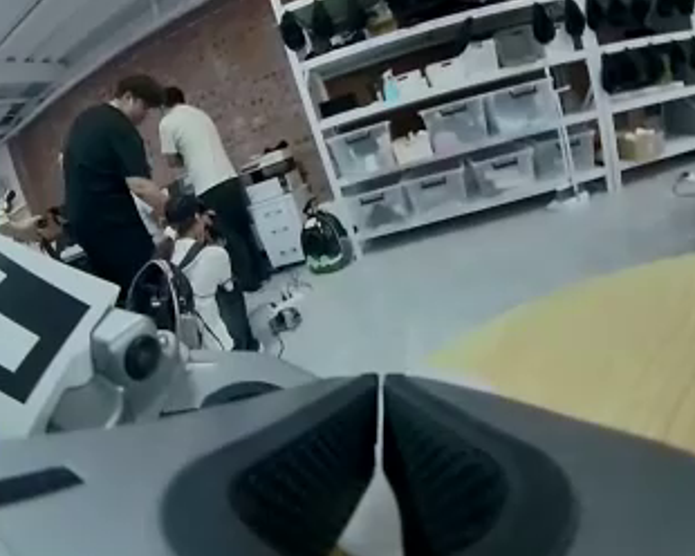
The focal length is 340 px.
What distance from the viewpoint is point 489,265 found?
6.156 feet

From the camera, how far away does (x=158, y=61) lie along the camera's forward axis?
2.765 metres

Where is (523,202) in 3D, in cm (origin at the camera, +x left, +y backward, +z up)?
(-138.7, -238.9, 55.9)

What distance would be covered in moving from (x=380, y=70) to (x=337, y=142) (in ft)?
2.603

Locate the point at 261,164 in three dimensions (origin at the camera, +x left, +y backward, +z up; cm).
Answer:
(73.9, -269.0, 92.2)

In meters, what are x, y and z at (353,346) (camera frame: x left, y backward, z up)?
(-0.026, -1.751, -0.351)

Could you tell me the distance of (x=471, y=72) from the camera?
1.873 metres

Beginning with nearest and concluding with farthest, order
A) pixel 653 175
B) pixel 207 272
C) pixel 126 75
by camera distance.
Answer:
pixel 207 272 → pixel 653 175 → pixel 126 75

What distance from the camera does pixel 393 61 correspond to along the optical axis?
7.442 feet

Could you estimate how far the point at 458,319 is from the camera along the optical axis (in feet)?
5.309

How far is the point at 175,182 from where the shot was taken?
3.144 meters

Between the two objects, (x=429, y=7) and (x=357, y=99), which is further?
(x=357, y=99)

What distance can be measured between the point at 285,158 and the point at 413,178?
1.122 metres

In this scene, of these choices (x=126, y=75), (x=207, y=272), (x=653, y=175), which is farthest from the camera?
(x=126, y=75)

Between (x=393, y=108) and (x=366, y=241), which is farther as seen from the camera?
(x=366, y=241)

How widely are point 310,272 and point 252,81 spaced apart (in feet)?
5.985

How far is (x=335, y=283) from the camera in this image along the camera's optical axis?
2.390 m

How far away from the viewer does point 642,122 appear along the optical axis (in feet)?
6.971

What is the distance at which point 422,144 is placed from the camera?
2.056 meters

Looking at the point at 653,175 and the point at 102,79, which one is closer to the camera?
the point at 653,175

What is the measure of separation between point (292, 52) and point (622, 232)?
7.961 feet

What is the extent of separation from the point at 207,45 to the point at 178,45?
0.343m

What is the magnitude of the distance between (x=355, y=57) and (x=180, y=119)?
1.351 metres
